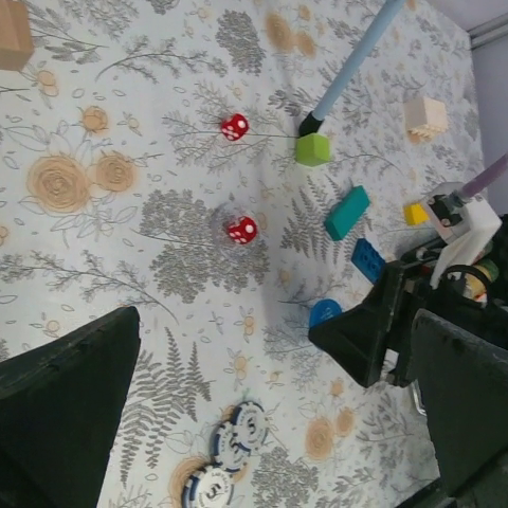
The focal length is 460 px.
the small red die @ 236,126 from gripper fingertips	0.279 m
the blue bumpy brick @ 366,259 from gripper fingertips	0.379 m
camera range to the thin teal toy brick @ 345,216	0.491 m
the thin teal toy brick @ 345,216 L/R	Right
